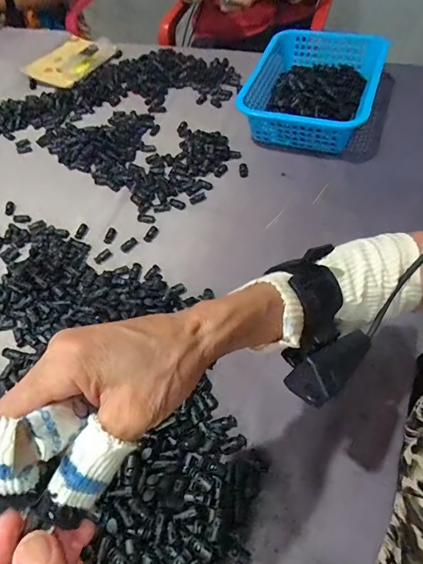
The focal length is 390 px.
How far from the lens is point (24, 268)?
1.838ft

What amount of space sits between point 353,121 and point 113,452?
617 mm

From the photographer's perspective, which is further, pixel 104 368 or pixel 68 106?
pixel 68 106

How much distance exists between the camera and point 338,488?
15.80 inches

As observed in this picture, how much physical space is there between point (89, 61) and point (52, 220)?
0.486 metres

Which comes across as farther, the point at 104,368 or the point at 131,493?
the point at 131,493

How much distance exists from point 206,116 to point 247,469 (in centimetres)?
64.1

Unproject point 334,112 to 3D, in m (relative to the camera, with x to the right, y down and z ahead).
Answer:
(0.226, -0.311, 0.720)

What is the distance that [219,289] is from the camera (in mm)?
600

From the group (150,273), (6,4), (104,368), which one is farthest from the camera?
(6,4)

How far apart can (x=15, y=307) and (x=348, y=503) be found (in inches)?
18.90

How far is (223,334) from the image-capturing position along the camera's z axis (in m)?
0.219

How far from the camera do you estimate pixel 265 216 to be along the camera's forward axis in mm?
663

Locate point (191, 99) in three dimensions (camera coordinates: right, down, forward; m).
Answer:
(-0.041, -0.382, 0.820)

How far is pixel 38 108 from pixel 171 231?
47.5 cm

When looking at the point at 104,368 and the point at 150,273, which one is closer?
the point at 104,368

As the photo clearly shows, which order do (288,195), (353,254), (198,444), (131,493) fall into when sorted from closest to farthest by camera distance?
(353,254)
(131,493)
(198,444)
(288,195)

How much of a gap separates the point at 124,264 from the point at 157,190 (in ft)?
0.510

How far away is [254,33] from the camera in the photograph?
979mm

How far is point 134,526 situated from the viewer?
0.375 m

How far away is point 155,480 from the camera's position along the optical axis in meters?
0.399

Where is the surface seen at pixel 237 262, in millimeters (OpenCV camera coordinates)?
(43, -32, 642)

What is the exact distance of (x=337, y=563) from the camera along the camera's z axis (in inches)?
14.40
